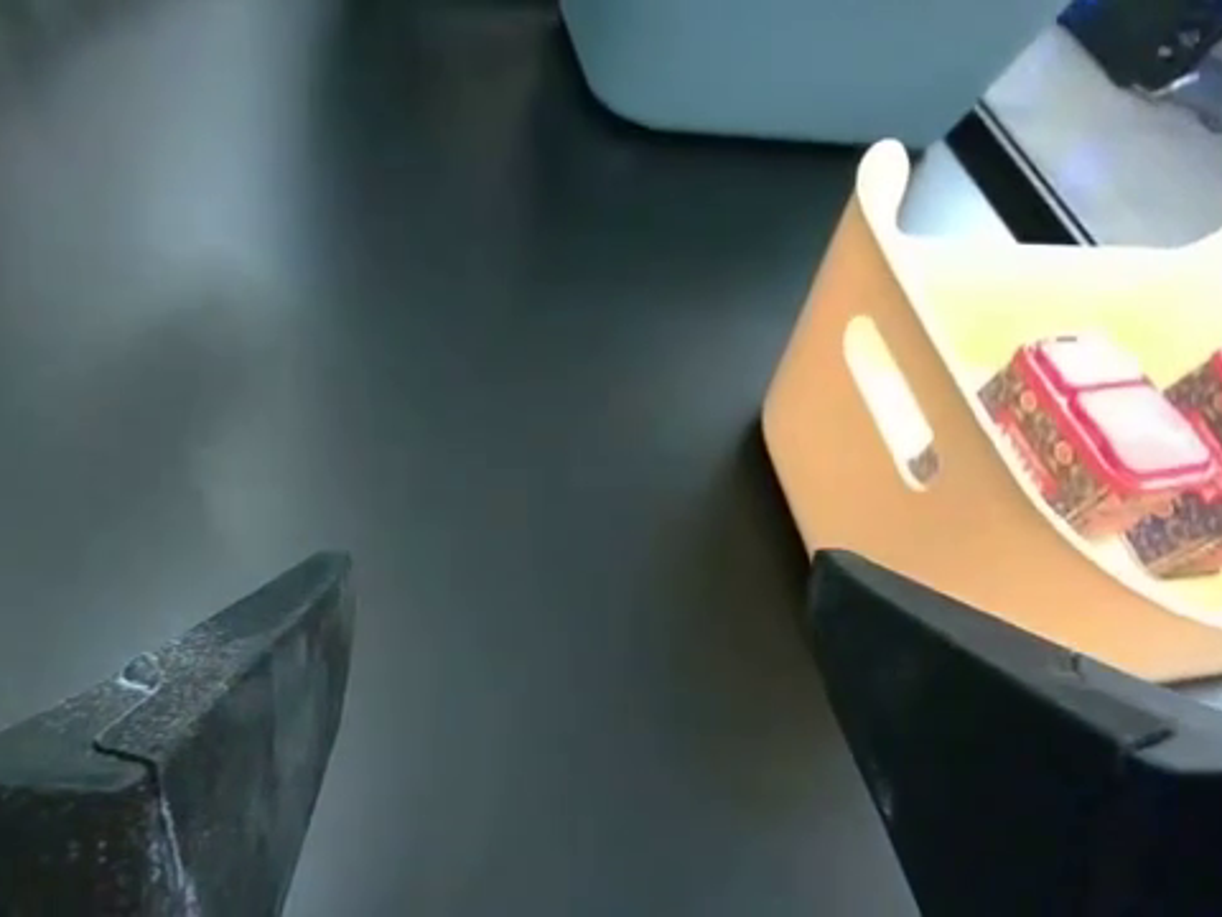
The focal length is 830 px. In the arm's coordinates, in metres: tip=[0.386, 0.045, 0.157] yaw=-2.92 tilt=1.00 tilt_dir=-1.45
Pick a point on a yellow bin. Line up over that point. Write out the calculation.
Yellow bin: at (902, 485)
Where the gripper would land: (463, 842)
Gap right in the image ≈ 0.121 m
Gap up in the image ≈ 0.091 m
Image right, in the arm's axes = (cos(yaw), sin(yaw)) = (cos(-2.92), sin(-2.92)) = (-0.976, -0.220)
Image up, in the arm's axes = (-sin(yaw), cos(yaw)) = (0.220, -0.976)
Move = gap right × image right + gap up × image up = 0.121 × (-0.976, -0.220) + 0.091 × (0.220, -0.976) = (-0.098, -0.115) m
New position = tip + move = (0.386, 0.045) + (-0.098, -0.115) = (0.288, -0.070) m
Length of the move = √((-0.098)² + (-0.115)²) = 0.151 m
Lined up to begin with (within 0.02 m)? 0.151 ≥ 0.02, so no
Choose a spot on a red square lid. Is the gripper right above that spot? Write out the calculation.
Red square lid: at (1146, 447)
Where the gripper would land: (463, 842)
Gap right in the image ≈ 0.215 m
Gap up in the image ≈ 0.114 m
Image right, in the arm's axes = (cos(yaw), sin(yaw)) = (cos(-2.92), sin(-2.92)) = (-0.976, -0.220)
Image up, in the arm's axes = (-sin(yaw), cos(yaw)) = (0.220, -0.976)
Move = gap right × image right + gap up × image up = 0.215 × (-0.976, -0.220) + 0.114 × (0.220, -0.976) = (-0.185, -0.159) m
New position = tip + move = (0.386, 0.045) + (-0.185, -0.159) = (0.201, -0.114) m
Length of the move = √((-0.185)² + (-0.159)²) = 0.244 m
Lined up (within 0.02 m)? 0.244 ≥ 0.02, so no
